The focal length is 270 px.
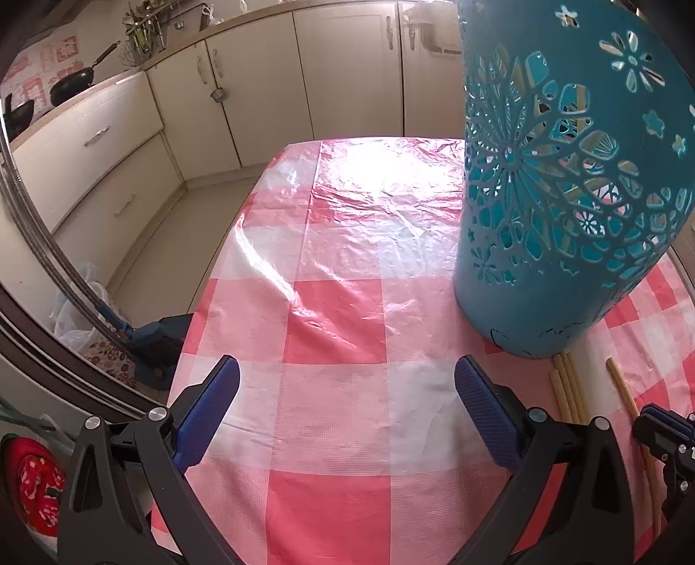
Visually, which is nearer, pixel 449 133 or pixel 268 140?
pixel 449 133

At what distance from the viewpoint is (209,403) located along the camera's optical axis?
0.263 ft

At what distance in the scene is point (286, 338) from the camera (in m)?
0.144

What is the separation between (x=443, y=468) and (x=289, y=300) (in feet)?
0.414

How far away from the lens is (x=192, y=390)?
80 millimetres

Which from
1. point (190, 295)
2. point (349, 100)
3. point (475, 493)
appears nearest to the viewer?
point (475, 493)

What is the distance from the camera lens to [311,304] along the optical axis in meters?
0.157

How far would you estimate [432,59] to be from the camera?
26.50 inches

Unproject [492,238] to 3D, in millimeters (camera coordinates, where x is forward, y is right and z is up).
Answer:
(95, 59, 18)

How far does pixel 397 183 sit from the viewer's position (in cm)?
23.3

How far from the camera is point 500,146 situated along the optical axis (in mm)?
69

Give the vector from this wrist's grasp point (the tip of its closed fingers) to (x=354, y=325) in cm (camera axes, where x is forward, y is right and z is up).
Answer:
(1.6, 0.5, 1.1)

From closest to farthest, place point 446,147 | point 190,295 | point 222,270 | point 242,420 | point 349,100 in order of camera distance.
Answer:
point 242,420 < point 222,270 < point 446,147 < point 190,295 < point 349,100

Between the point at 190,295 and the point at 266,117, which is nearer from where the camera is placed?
the point at 190,295

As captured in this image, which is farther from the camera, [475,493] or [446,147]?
[446,147]

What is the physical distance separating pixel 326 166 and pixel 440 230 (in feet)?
0.470

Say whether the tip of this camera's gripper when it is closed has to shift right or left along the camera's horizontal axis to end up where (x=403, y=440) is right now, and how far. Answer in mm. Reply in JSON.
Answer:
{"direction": "right", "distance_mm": 27}

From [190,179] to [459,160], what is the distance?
1.361 metres

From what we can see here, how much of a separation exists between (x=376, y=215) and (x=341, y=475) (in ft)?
0.583

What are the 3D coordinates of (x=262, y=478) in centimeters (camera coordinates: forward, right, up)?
(9.5, -3.8, -9.1)

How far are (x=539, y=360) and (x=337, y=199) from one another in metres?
0.195

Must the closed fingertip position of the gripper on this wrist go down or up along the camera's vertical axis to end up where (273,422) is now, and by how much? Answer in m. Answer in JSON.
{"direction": "down", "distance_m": 0.033}

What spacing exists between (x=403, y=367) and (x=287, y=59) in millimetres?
1081

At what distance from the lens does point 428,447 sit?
0.101 m

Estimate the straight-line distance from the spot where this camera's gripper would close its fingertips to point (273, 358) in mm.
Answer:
40

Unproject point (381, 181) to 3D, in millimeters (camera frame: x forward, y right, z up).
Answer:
(237, 33, 94)

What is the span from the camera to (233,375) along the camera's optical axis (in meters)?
0.106
